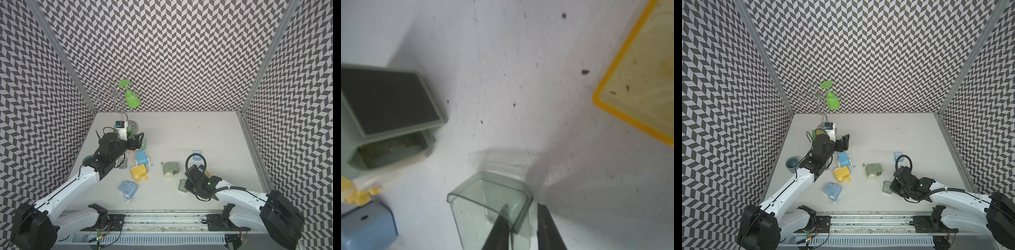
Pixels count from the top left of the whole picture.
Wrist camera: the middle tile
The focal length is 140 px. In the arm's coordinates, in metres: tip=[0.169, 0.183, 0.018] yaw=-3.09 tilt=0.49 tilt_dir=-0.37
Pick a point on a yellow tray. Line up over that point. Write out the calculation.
Yellow tray: at (657, 71)
Where the gripper would land: (520, 209)
Offset right in the image ≈ 0.056 m
Offset up in the image ≈ 0.080 m
Image right, in the arm's axes = (cos(yaw), sin(yaw)) = (cos(-3.09), sin(-3.09)) = (-0.999, -0.052)
Image up, in the arm's axes = (-sin(yaw), cos(yaw)) = (0.052, -0.999)
Move = offset right × image right + offset up × image up = 0.056 × (-0.999, -0.052) + 0.080 × (0.052, -0.999) = (-0.052, -0.083) m
New position = tip + move = (0.169, 0.183) + (-0.052, -0.083) = (0.117, 0.100) m
Distance to move = √((-0.052)² + (-0.083)²) = 0.098 m
Lined up before the move (within 0.02 m)? 0.098 ≥ 0.02, so no
